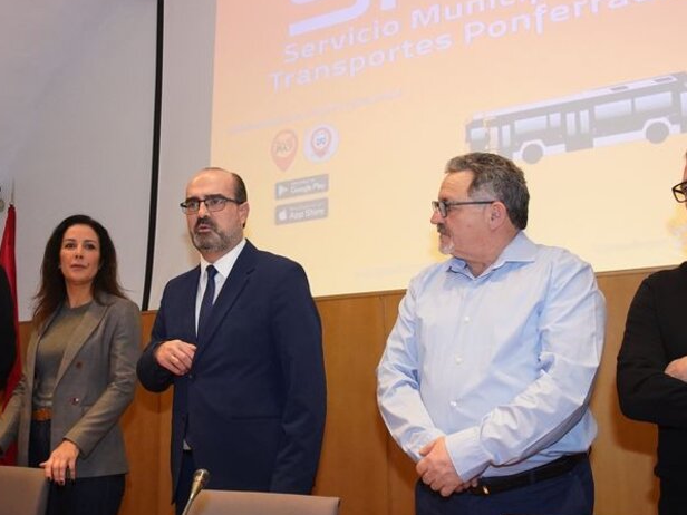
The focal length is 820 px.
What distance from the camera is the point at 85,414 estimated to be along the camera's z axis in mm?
2608

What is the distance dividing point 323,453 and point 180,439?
118cm

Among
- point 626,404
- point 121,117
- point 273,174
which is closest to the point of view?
point 626,404

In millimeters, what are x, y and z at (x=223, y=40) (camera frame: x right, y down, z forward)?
(-629, -1136, 4268)

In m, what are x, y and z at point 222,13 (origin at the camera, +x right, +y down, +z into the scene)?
(-0.64, -1.29, 4.32)

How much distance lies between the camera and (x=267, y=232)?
12.7ft

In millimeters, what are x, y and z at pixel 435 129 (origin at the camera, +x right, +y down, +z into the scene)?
(394, -548, 3509)

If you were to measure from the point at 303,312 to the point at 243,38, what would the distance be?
2.24 metres

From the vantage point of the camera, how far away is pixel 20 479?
7.34ft

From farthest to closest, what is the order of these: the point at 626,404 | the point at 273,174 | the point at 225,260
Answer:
the point at 273,174 → the point at 225,260 → the point at 626,404

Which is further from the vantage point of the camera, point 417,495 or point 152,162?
point 152,162

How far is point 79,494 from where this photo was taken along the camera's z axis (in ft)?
8.35

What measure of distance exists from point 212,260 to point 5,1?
9.36 feet

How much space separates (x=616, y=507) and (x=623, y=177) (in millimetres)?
1195

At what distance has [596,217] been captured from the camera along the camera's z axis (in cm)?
311

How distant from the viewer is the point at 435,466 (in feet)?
6.04

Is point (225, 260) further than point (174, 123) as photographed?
No

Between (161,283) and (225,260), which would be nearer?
(225,260)

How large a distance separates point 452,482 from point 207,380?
0.84m

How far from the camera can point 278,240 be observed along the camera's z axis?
3.83 m

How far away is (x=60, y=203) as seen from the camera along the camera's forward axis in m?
4.95

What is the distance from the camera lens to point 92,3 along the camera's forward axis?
4865 millimetres

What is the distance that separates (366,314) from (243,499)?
1604 millimetres
